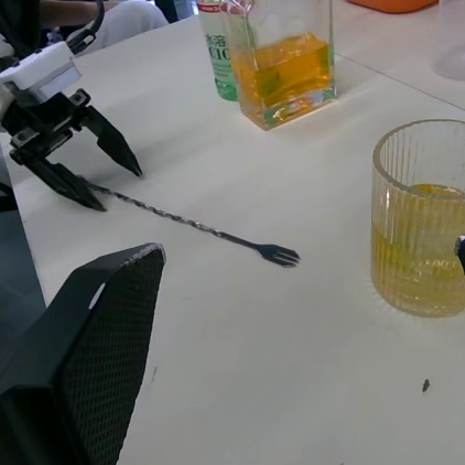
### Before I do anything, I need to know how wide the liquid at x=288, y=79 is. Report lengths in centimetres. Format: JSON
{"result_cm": 9.5}

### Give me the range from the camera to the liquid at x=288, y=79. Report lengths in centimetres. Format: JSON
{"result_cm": 41.2}

